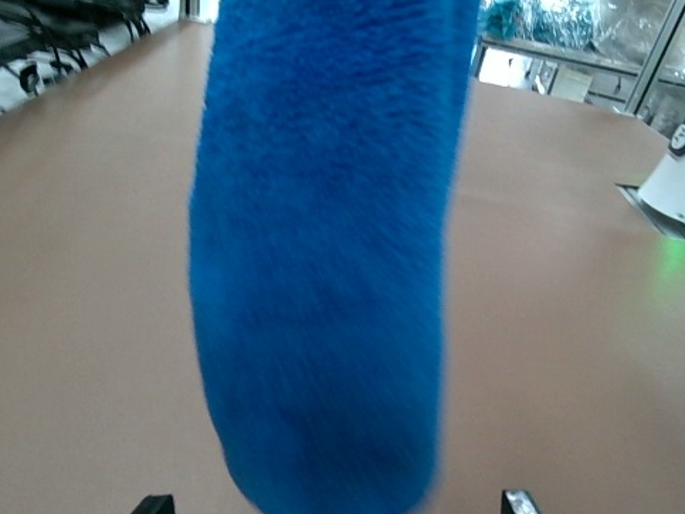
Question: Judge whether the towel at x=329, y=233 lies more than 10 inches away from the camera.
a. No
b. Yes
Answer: a. No

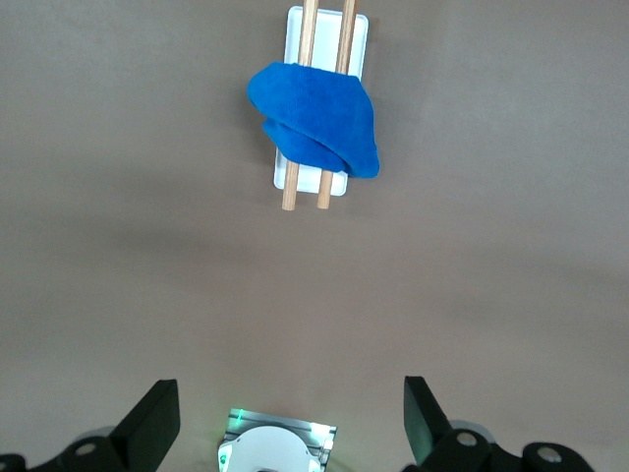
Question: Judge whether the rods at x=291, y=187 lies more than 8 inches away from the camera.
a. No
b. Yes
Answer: b. Yes

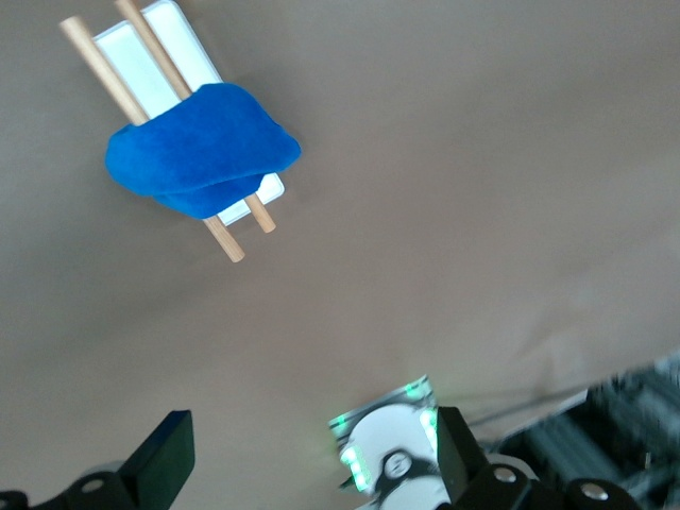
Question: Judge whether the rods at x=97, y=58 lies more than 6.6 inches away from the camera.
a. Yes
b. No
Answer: a. Yes

